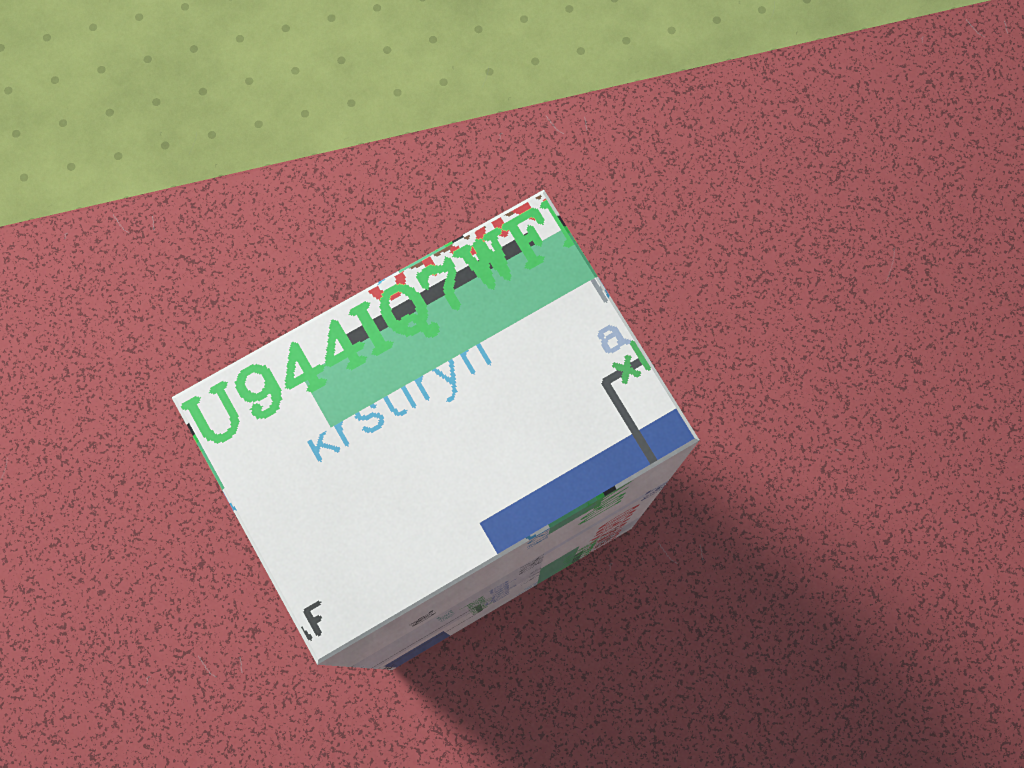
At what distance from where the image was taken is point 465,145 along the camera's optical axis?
0.501 metres

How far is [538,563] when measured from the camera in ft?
1.230

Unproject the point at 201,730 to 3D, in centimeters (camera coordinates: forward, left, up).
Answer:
(45.9, 10.2, -11.4)

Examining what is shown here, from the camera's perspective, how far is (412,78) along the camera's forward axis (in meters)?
1.198

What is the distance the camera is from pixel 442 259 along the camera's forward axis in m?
0.304

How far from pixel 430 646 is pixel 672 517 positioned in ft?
0.301

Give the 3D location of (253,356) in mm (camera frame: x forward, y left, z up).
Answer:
(300, 55, 6)

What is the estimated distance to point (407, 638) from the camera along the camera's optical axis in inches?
14.30

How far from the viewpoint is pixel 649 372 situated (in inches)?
11.77

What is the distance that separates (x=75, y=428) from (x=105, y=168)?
75.4 centimetres

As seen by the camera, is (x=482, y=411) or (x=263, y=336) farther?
(x=263, y=336)

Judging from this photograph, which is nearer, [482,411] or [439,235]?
[482,411]

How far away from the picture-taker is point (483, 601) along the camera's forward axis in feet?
1.295

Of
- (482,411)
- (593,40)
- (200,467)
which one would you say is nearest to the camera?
(482,411)

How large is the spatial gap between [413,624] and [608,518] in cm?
6.3

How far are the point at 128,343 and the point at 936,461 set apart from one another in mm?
281

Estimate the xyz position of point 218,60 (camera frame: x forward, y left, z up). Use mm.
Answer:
(1202, 252, 278)

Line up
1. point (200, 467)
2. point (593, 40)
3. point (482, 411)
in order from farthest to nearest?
point (593, 40)
point (200, 467)
point (482, 411)

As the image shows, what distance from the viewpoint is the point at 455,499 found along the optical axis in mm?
293

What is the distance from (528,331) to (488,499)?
3.7 cm

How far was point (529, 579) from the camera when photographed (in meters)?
0.419

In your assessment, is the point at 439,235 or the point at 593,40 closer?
the point at 439,235

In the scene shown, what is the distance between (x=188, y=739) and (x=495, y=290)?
0.231 meters
